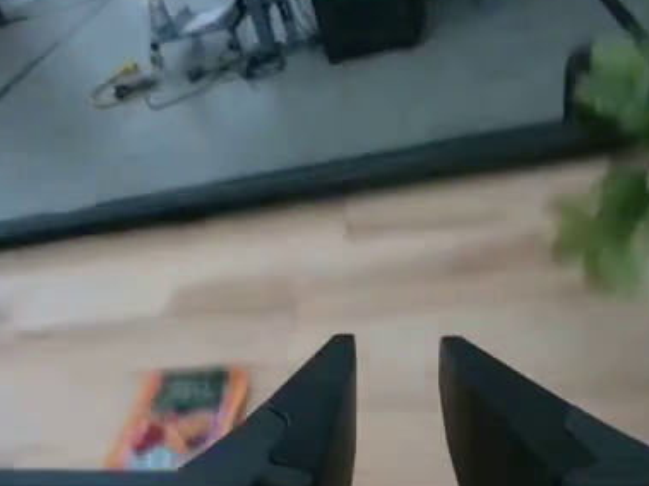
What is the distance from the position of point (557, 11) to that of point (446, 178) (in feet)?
8.63

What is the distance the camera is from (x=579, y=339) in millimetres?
265

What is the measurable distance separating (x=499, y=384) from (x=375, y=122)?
226.1 cm

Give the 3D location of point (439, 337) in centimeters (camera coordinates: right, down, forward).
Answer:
(6.1, 5.0, 29.0)

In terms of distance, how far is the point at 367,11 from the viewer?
2639 mm

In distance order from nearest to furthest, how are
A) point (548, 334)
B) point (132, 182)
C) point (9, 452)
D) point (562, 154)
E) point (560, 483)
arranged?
1. point (560, 483)
2. point (548, 334)
3. point (9, 452)
4. point (562, 154)
5. point (132, 182)

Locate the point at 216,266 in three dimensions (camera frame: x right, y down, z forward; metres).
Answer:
(-0.074, 0.016, 0.386)

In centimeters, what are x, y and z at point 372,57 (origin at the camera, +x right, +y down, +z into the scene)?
(23.8, -90.5, 273.2)

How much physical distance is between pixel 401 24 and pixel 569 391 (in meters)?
2.67

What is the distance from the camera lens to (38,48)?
4.33 m

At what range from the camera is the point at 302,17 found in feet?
9.90

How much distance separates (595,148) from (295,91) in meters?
2.44

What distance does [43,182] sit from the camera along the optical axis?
2683 mm

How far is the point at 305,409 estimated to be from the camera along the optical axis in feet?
0.24

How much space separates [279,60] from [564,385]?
2.97 metres

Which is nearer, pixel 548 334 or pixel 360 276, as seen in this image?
pixel 548 334

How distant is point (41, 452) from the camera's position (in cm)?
30.4

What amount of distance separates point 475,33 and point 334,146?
1002 millimetres

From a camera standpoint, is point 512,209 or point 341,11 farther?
point 341,11

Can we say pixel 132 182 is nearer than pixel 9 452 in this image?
No

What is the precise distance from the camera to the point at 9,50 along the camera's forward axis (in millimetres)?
4499

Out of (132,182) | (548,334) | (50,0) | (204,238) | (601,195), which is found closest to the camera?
(601,195)

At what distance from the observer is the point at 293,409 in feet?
0.24
